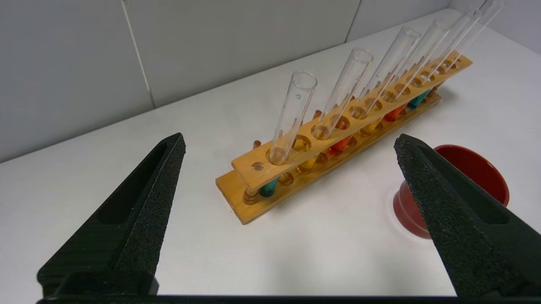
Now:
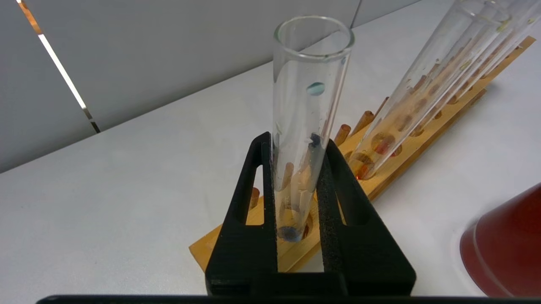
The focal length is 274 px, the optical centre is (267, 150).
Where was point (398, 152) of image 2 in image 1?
[347, 127]
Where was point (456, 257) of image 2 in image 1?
[390, 205]
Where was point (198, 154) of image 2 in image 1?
[222, 127]
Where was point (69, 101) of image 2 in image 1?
[142, 84]
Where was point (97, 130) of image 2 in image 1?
[154, 106]
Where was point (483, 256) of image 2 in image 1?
[402, 200]
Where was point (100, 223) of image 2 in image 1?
hidden
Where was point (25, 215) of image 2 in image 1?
[114, 155]
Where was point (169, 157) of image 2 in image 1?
[203, 127]
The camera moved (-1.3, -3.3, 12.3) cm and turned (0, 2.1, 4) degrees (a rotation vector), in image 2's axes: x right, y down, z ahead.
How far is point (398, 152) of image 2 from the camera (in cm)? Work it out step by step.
Match in image 1: (347, 127)
Lens distortion: small
With the camera's turn undone = (347, 127) rotated by (0, -2.1, -4) degrees = (334, 122)
Disparity in x = 334 - 398 = -64 px
Pixels from centre = 334 - 267 = 67 px
Depth = (focal length * move right - pixels from centre * move ahead) / disparity = (274 * (-1.3) - 67 * 12.3) / (-64) = (-356.2 - 824.1) / (-64) = -1180.3 / (-64) = 18.4 cm
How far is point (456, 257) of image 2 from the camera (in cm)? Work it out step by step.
Match in image 1: (390, 205)
Lens distortion: small
With the camera's turn undone = (390, 205) rotated by (0, -2.1, -4) degrees = (382, 196)
Disparity in x = 382 - 456 = -74 px
Pixels from centre = 382 - 267 = 115 px
Depth = (focal length * move right - pixels from centre * move ahead) / disparity = (274 * (-1.3) - 115 * 12.3) / (-74) = (-356.2 - 1414.5) / (-74) = -1770.7 / (-74) = 23.9 cm
